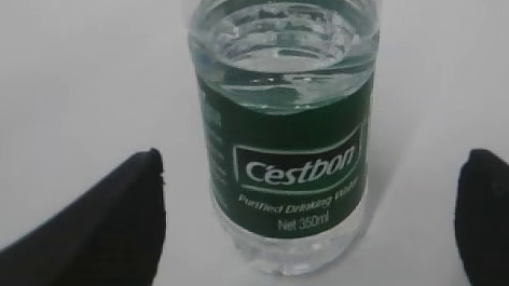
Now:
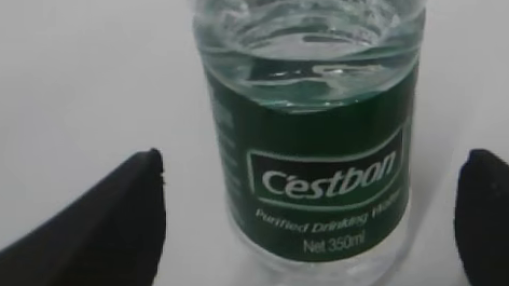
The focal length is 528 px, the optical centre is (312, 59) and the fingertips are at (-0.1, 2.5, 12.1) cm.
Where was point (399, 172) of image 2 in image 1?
[357, 162]
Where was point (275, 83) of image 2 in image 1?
[253, 88]
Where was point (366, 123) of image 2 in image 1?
[330, 123]
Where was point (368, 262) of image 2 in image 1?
[331, 239]
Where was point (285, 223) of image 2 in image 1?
[263, 206]
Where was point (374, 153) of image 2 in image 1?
[337, 147]
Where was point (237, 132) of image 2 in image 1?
[224, 129]
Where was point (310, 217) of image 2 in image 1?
[284, 200]
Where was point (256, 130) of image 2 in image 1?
[240, 128]
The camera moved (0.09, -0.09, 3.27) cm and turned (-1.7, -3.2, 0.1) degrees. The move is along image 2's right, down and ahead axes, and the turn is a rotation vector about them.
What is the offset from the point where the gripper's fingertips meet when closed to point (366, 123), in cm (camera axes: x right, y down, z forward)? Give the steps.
In image 1: (330, 123)
Lens distortion: small
With the camera's turn undone = (330, 123) rotated by (1.7, 3.2, -0.1) degrees = (360, 107)
Disparity in y = 107 - 123 = -16 px
Pixels from centre = 107 - 59 = 48 px
Depth = (focal length · move down - pixels from centre · move ahead) / disparity = (528 · (-0.09) - 48 · 3.27) / (-16) = (-47.52 - 156.96) / (-16) = -204.48 / (-16) = 12.8 cm
Right of the camera = (x - centre x) · depth / focal length = (366 - 312) · 12.8 / 528 = 1.3 cm
Down from the camera = (y - centre y) · depth / focal length = (123 - 59) · 12.8 / 528 = 1.6 cm
Offset = (right, down, depth) - fingertips = (1.3, 1.6, 12.8) - (-0.1, 2.5, 12.1) = (1.4, -0.9, 0.7) cm
If I closed now, would that point be between the fingertips? maybe
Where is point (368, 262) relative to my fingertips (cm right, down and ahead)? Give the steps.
In image 1: (331, 239)
Lens distortion: small
With the camera's turn undone = (331, 239) rotated by (1.7, 3.2, -0.1) degrees = (361, 222)
Disparity in y = 222 - 262 = -40 px
Pixels from centre = 222 - 59 = 163 px
Depth = (focal length · move down - pixels from centre · move ahead) / disparity = (528 · (-0.09) - 163 · 3.27) / (-40) = (-47.52 - 533.01) / (-40) = -580.53 / (-40) = 14.5 cm
Right of the camera = (x - centre x) · depth / focal length = (368 - 312) · 14.5 / 528 = 1.5 cm
Down from the camera = (y - centre y) · depth / focal length = (262 - 59) · 14.5 / 528 = 5.6 cm
Offset = (right, down, depth) - fingertips = (1.5, 5.6, 14.5) - (-0.1, 2.5, 12.1) = (1.6, 3.1, 2.4) cm
If I closed now, would that point be between the fingertips? no
